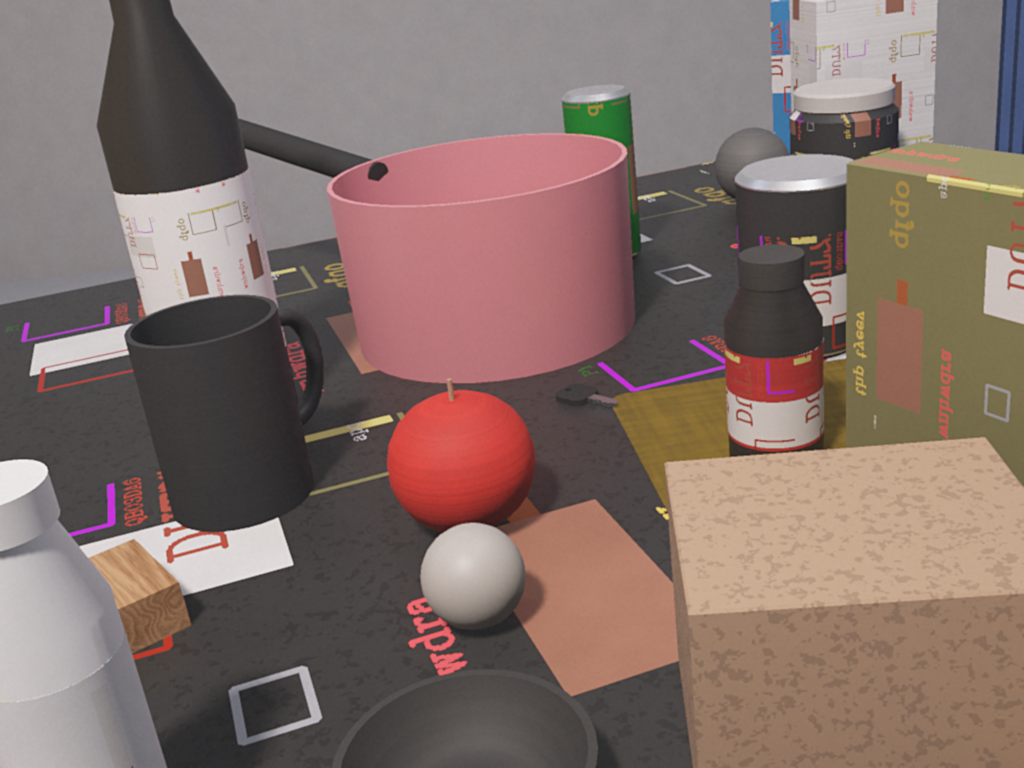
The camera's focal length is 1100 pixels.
Prompt: Depth reading at the surface at column 736, row 614? Measure in inches. Answer in a sentence.
Response: The camera sees the surface at column 736, row 614 at a depth of 11.9in.

Prompt: Looking at this photo, what's the depth of the mug at column 227, row 408? Measure in inches. Answer in a sentence.
Response: The image puts the mug at column 227, row 408 at a depth of 20.8in.

Prompt: Give me the range from the camera to the key at column 583, row 396. Measure in inches. Answer in a sentence.
Response: From the viewpoint of this photo, the key at column 583, row 396 is 25.3in away.

Prompt: I'd like the distance from the camera to the ball at column 473, row 576. Measure in inches. Answer in a sentence.
Response: The ball at column 473, row 576 is at a depth of 16.9in.

Prompt: State how much farther from the camera the surface at column 774, row 113 is than the bottle at column 774, row 356. Measure in inches. Answer in a sentence.
Response: The depth of the surface at column 774, row 113 exceeds that of the bottle at column 774, row 356 by 19.9in.

Prompt: In this image, which is closer: the surface at column 743, row 121 or the surface at column 462, row 675? Answer in a sentence.
Response: Between the surface at column 462, row 675 and the surface at column 743, row 121, the nearer to the camera turns out to be the surface at column 462, row 675.

Prompt: Of the surface at column 319, row 249 and the surface at column 884, row 559, which lies nearer to the camera? Answer in a sentence.
Response: Of the surface at column 884, row 559 and the surface at column 319, row 249, the one nearer the lens is the surface at column 884, row 559.

